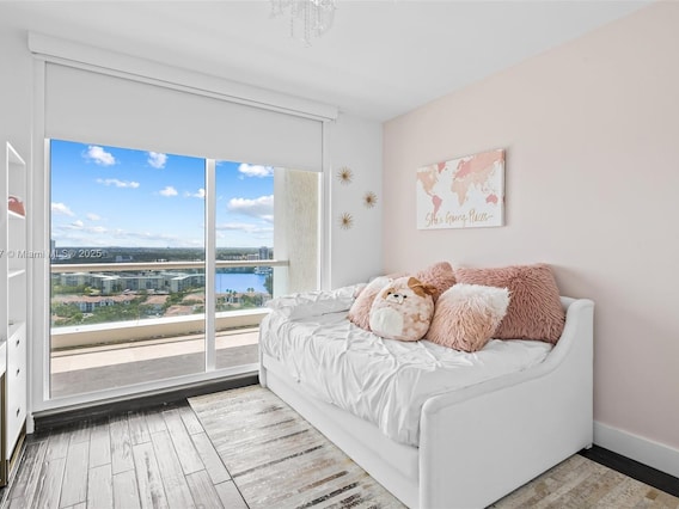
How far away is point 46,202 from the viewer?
2.45m

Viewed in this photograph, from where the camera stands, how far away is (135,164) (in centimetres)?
283

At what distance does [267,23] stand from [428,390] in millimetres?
2171

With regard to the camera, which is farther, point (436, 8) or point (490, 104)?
point (490, 104)

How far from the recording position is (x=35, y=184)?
2387mm

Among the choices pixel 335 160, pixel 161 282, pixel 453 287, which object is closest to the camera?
pixel 453 287

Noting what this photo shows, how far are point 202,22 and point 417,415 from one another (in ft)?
7.85

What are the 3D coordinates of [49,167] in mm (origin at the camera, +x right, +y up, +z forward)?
(-1953, 584, 2491)

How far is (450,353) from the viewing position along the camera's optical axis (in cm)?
204

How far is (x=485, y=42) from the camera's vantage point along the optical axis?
240 cm

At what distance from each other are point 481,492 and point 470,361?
554 mm

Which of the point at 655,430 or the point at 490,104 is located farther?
the point at 490,104

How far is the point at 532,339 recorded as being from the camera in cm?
223

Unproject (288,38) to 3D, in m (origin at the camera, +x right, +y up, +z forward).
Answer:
(-0.32, 1.35, 2.35)

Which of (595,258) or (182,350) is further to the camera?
(182,350)

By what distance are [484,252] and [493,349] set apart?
105 cm

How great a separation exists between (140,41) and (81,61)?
1.37ft

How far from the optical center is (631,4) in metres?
2.04

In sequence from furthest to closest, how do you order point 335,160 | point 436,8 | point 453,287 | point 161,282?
1. point 335,160
2. point 161,282
3. point 453,287
4. point 436,8

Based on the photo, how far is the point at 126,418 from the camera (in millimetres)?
2586

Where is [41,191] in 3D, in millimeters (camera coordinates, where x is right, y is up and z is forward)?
(-1945, 409, 2409)

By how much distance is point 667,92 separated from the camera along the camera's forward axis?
201cm

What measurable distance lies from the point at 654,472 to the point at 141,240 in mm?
3537
